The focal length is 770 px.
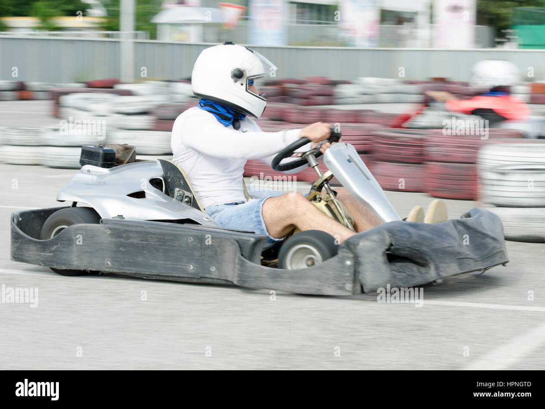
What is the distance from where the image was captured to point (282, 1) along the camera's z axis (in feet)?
86.7

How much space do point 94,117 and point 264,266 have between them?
8.72 metres

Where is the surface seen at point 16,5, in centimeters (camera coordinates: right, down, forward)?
(-1381, -1074, 4164)

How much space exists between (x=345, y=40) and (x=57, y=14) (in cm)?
1909

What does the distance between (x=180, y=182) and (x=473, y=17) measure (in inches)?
1002

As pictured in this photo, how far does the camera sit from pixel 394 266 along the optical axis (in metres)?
3.66

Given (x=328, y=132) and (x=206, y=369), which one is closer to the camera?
(x=206, y=369)

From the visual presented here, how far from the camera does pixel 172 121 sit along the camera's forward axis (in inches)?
415

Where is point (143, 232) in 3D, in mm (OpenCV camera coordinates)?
(-682, 148, 4083)

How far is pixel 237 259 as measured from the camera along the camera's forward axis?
387cm

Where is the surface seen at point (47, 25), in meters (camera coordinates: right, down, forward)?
(-10.47, -8.34, 35.82)

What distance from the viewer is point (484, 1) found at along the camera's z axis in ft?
143

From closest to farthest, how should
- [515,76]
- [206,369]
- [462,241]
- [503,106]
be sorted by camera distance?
[206,369], [462,241], [503,106], [515,76]

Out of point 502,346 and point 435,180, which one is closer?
point 502,346

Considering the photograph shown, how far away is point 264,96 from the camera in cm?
443

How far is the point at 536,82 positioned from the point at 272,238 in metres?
22.6

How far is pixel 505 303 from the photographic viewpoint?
12.9ft

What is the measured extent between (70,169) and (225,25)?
18.9 metres

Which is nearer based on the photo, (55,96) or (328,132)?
(328,132)

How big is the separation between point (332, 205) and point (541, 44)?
2600 cm

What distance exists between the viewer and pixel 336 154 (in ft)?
13.3

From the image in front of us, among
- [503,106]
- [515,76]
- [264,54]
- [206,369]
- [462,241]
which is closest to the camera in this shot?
[206,369]

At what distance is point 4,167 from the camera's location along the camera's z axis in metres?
9.90
